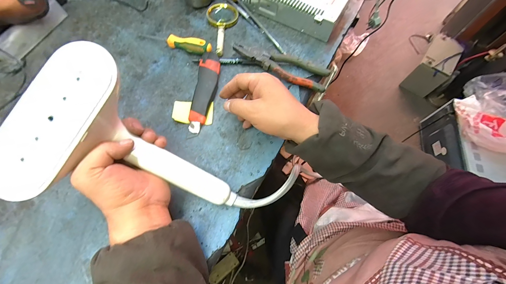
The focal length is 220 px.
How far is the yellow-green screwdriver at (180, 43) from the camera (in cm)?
43.2
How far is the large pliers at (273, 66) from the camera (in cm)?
42.5
